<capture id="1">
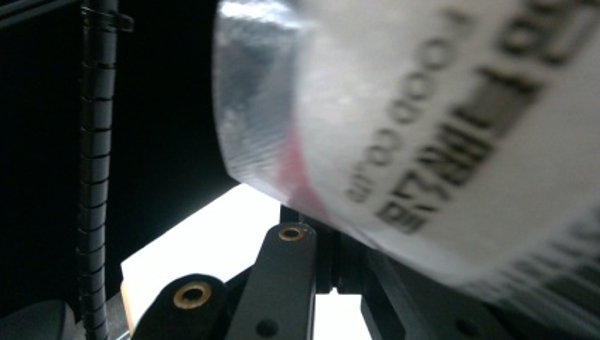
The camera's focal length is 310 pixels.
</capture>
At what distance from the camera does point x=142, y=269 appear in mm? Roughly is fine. about 382 millimeters
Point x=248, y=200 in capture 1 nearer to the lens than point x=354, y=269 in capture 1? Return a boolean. false
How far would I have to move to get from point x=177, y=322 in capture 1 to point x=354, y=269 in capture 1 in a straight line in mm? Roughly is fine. about 57 millimeters
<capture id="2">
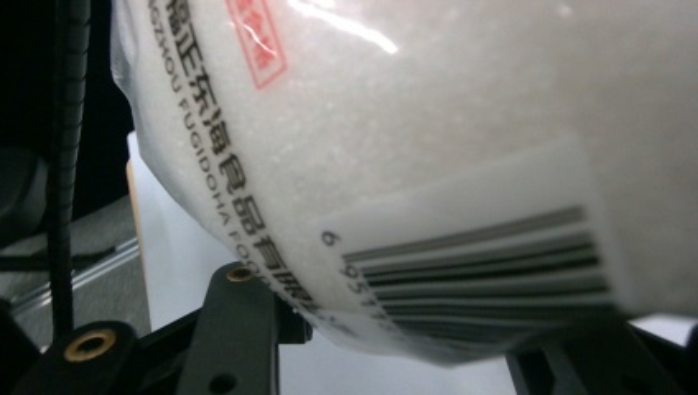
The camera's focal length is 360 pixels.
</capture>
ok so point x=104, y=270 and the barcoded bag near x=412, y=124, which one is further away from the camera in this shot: point x=104, y=270
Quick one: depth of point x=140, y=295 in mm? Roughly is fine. about 1015 millimeters
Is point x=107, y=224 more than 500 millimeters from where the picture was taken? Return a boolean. true
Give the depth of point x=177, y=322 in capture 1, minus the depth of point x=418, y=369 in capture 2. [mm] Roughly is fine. -102 millimeters
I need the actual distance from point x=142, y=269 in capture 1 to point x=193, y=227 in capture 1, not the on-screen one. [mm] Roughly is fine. about 78 millimeters
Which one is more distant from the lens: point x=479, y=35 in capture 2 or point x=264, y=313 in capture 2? point x=264, y=313 in capture 2
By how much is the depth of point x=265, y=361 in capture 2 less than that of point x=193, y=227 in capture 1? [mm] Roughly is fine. 353 millimeters
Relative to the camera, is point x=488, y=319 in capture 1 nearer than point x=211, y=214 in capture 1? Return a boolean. true
